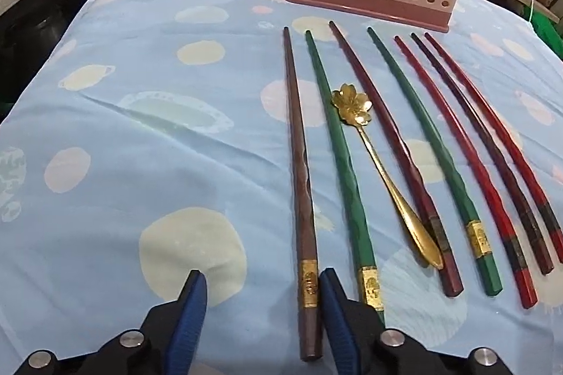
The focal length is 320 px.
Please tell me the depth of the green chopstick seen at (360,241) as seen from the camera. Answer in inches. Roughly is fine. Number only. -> 5
